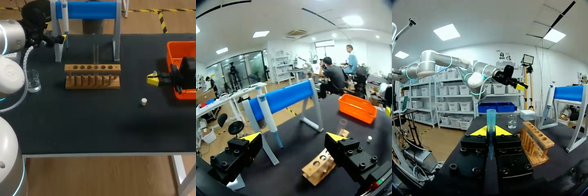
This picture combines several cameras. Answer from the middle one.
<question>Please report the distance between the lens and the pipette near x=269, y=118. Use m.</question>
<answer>0.246</answer>
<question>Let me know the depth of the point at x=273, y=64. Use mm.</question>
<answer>4427</answer>
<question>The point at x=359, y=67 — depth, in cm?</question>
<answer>227.4</answer>
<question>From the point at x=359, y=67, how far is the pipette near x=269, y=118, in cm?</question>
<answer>333.9</answer>
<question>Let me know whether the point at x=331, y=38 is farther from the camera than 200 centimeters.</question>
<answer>yes</answer>
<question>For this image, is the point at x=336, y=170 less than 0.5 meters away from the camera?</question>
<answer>yes</answer>
